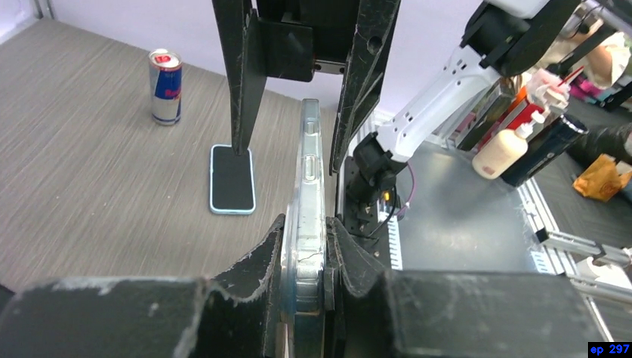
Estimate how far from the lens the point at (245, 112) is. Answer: 8.5in
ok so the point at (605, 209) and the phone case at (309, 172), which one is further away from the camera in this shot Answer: the point at (605, 209)
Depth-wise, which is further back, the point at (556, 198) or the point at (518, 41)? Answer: the point at (556, 198)
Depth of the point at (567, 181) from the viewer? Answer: 101.5in
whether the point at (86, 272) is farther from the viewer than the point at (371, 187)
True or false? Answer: false
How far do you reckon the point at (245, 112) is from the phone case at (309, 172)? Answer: 4.0in
